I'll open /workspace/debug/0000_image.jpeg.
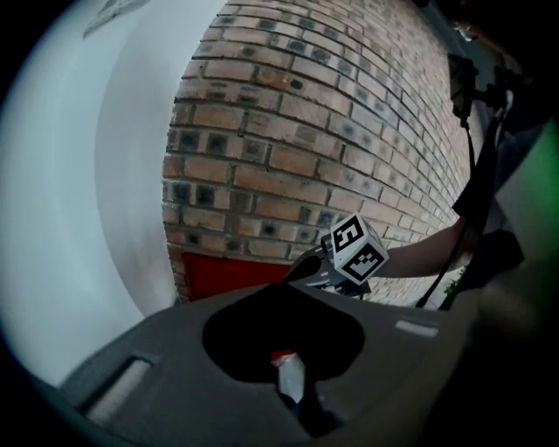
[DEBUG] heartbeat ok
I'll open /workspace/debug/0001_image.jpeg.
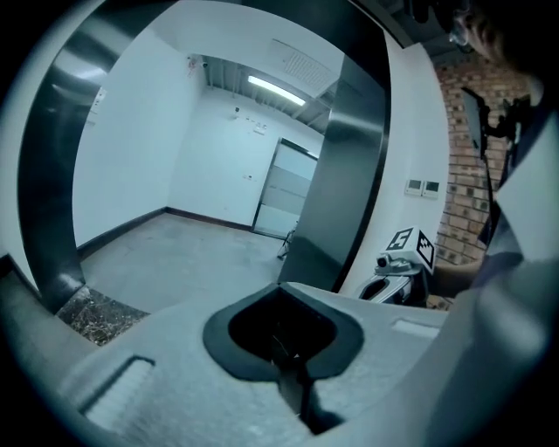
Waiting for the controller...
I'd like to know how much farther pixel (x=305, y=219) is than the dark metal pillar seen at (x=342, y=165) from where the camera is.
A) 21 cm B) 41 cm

A

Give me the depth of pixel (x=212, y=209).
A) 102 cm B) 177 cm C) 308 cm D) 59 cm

C

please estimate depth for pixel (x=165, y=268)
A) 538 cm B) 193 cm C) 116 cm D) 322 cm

C

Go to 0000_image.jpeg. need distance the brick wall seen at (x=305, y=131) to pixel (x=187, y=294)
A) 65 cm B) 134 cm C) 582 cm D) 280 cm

A

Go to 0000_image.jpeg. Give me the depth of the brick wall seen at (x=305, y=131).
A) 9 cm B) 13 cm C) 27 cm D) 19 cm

C

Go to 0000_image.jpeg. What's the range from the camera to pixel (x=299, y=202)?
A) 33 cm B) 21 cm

A

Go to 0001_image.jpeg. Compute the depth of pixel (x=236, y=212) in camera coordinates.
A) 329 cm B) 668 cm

A

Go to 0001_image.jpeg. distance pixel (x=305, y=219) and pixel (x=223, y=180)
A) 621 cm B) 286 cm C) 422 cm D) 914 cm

B

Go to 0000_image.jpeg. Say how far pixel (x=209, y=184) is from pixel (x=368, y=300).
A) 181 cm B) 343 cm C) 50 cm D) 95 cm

D

